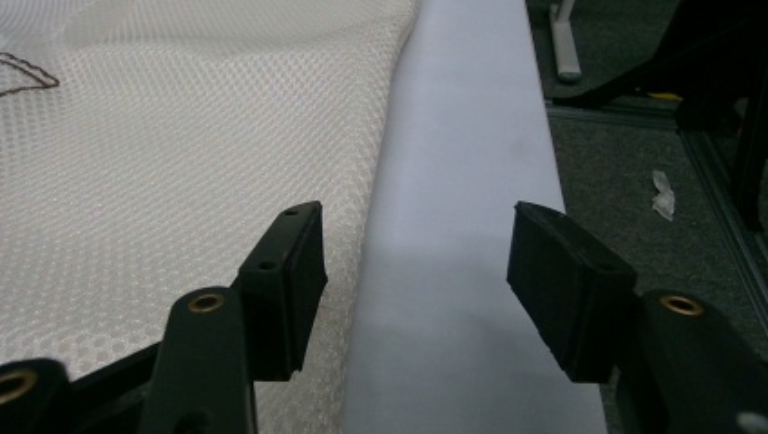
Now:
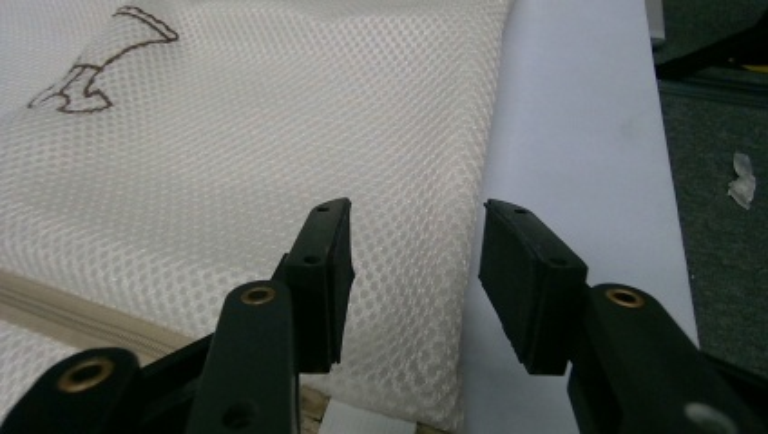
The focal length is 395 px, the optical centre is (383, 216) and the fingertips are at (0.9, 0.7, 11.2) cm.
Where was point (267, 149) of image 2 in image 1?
[157, 195]
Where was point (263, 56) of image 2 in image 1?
[151, 99]
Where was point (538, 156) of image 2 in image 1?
[429, 180]
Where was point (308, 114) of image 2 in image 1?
[196, 155]
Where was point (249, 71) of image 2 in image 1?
[135, 114]
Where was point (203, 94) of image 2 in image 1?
[85, 141]
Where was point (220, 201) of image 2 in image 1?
[109, 258]
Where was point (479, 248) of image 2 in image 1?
[367, 271]
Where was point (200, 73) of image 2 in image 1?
[81, 119]
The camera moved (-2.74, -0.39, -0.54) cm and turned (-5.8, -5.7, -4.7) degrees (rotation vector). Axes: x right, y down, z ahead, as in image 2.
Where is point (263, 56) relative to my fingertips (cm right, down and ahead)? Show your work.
Same point in image 1: (151, 99)
Lens distortion: small
With the camera's turn undone = (151, 99) rotated by (5.8, 5.7, 4.7) degrees = (205, 44)
Parallax in x = 205 - 263 = -58 px
Pixels from centre = 205 - 383 = -178 px
Depth = (focal length × move right - pixels from centre × move ahead) / parallax = (395 × (-2.74) - (-178) × (-0.54)) / (-58) = (-1082.3 - 96.12) / (-58) = -1178.42 / (-58) = 20.3 cm
Right of the camera = (x - centre x) × depth / focal length = (263 - 383) × 20.3 / 395 = -6.2 cm
Down from the camera = (y - centre y) × depth / focal length = (56 - 216) × 20.3 / 395 = -8.2 cm
Offset = (right, down, depth) - fingertips = (-6.2, -8.2, 20.3) - (0.9, 0.7, 11.2) = (-7.1, -8.9, 9.1) cm
Is that point where the fingertips would close? no
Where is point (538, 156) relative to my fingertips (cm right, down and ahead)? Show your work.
Same point in image 1: (429, 180)
Lens distortion: small
With the camera's turn undone = (429, 180) rotated by (5.8, 5.7, 4.7) degrees = (475, 144)
Parallax in x = 475 - 538 = -63 px
Pixels from centre = 475 - 383 = 92 px
Depth = (focal length × move right - pixels from centre × move ahead) / parallax = (395 × (-2.74) - 92 × (-0.54)) / (-63) = (-1082.3 - (-49.68)) / (-63) = -1032.62 / (-63) = 16.4 cm
Right of the camera = (x - centre x) × depth / focal length = (538 - 383) × 16.4 / 395 = 6.4 cm
Down from the camera = (y - centre y) × depth / focal length = (156 - 216) × 16.4 / 395 = -2.5 cm
Offset = (right, down, depth) - fingertips = (6.4, -2.5, 16.4) - (0.9, 0.7, 11.2) = (5.5, -3.2, 5.2) cm
Is that point where the fingertips would close? no
